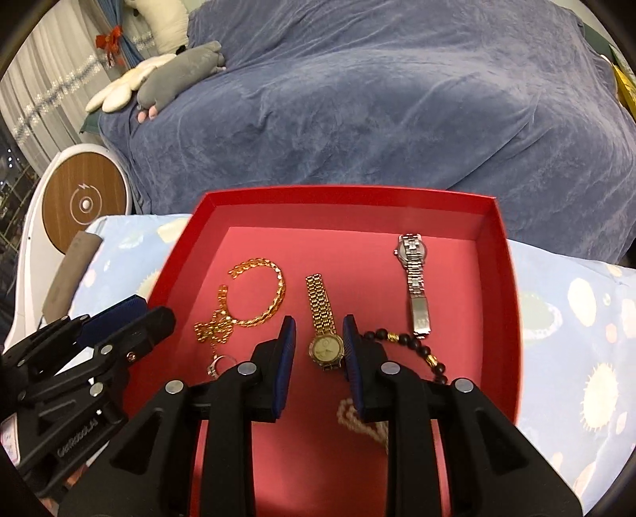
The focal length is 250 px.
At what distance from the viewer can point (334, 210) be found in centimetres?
18.9

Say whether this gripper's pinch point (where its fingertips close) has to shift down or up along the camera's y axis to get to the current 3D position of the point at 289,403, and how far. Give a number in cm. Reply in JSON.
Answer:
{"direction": "down", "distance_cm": 6.0}

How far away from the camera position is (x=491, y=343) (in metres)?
0.119

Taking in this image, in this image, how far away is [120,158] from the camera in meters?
0.758

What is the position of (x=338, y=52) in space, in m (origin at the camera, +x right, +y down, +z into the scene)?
(0.063, -0.654, 0.572)

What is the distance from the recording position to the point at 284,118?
0.546 meters

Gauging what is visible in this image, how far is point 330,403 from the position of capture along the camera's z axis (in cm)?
13.7

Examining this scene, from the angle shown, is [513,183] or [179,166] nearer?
[513,183]

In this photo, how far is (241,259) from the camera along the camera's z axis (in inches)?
8.44

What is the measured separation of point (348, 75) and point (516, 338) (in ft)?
1.965

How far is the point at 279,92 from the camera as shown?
1.691 ft

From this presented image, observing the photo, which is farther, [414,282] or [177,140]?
[177,140]

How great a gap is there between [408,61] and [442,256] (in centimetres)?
58.0

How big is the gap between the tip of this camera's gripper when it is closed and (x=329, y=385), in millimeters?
49

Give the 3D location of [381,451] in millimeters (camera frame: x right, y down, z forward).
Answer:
(39, 119, 112)

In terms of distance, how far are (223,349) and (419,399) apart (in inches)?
6.13

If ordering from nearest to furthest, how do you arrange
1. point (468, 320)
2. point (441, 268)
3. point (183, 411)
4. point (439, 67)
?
point (183, 411), point (468, 320), point (441, 268), point (439, 67)

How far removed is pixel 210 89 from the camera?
2.043ft

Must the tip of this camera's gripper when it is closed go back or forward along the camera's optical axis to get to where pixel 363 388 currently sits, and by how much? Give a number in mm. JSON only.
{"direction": "back", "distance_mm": 57}

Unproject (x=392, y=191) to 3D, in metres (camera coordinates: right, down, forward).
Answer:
(0.052, -0.046, 0.160)

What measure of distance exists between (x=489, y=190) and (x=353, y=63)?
473 millimetres

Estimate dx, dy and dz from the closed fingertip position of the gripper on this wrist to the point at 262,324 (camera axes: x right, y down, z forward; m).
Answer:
(-0.043, 0.014, 0.048)

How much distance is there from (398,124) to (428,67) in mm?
187

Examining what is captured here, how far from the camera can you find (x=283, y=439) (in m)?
0.128

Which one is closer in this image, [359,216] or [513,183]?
[359,216]

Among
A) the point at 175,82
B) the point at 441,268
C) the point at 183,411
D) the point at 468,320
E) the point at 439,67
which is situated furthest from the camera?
the point at 175,82
